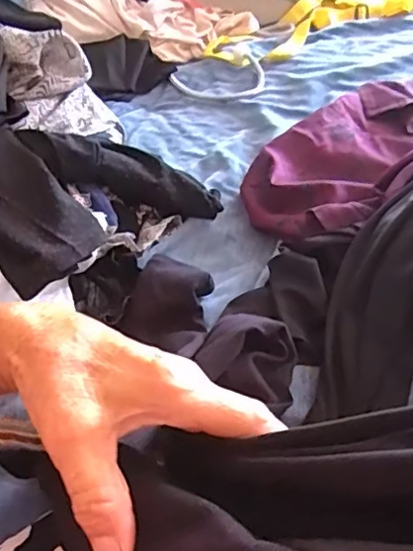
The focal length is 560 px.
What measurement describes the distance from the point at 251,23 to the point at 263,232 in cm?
52.1

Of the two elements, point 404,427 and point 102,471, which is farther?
point 102,471

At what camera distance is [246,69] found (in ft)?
2.763

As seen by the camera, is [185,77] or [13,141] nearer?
[13,141]

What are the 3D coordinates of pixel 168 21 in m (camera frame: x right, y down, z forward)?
(-0.061, -0.409, 0.900)

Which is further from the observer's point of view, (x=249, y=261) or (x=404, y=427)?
(x=249, y=261)

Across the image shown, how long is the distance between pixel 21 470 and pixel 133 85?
603mm

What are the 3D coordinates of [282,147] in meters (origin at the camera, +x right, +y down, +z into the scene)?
(0.085, -0.143, 0.625)

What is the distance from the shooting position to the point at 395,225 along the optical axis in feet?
1.522

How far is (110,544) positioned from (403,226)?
336 mm

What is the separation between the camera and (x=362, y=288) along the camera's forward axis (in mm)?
443

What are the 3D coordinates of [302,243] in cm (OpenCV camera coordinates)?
(8.5, -2.8, 49.6)

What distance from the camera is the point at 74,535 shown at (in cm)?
28.8

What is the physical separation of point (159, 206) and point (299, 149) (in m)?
0.174

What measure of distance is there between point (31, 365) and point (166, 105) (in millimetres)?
629

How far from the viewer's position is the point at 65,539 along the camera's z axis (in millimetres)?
289

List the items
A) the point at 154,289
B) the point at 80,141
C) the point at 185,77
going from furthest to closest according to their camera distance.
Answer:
the point at 185,77
the point at 80,141
the point at 154,289

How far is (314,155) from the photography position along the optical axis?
0.617 meters

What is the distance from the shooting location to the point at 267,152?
2.007 feet

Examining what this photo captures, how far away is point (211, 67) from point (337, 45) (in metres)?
0.206

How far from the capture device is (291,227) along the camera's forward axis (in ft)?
1.802

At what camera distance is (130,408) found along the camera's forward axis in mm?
246

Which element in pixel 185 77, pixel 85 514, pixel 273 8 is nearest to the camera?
pixel 85 514
